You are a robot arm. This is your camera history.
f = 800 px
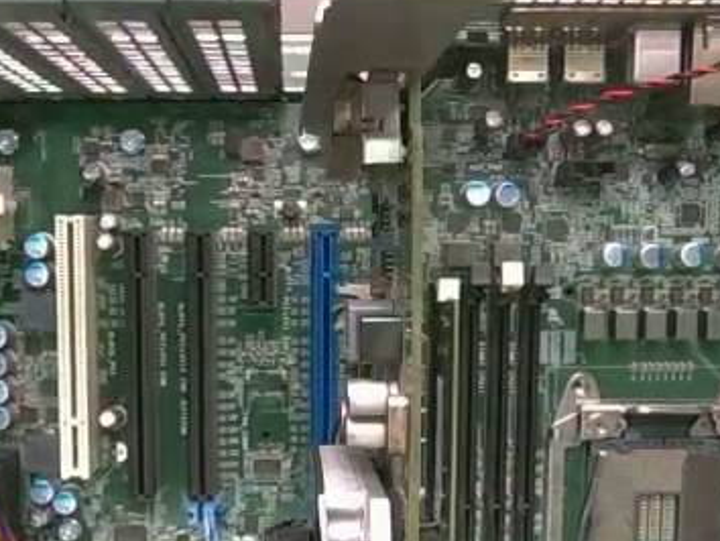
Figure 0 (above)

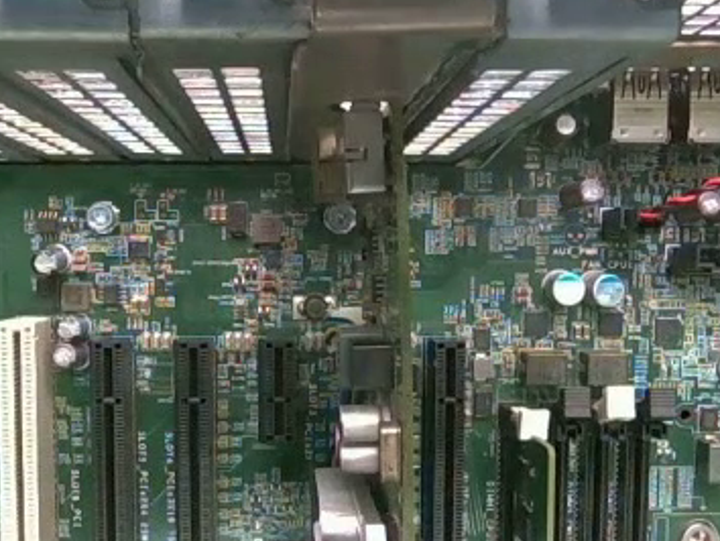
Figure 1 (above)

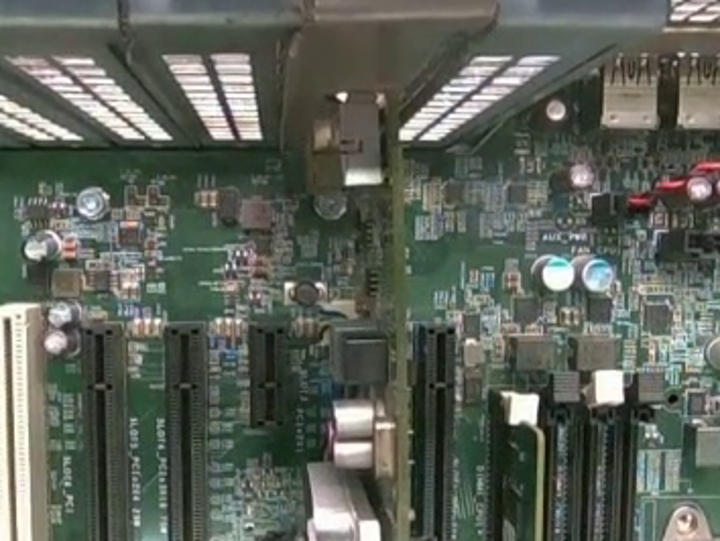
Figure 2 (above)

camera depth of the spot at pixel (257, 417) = 194 mm.
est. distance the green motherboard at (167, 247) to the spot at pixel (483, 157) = 81 mm.
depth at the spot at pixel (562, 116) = 196 mm.
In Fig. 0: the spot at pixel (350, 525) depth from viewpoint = 128 mm.
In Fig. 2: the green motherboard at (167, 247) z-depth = 196 mm.
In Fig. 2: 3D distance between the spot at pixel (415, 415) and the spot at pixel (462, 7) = 124 mm.
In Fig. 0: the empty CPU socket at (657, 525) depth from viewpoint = 281 mm.
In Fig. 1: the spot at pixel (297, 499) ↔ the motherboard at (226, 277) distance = 59 mm.
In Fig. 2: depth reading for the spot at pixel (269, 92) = 132 mm.
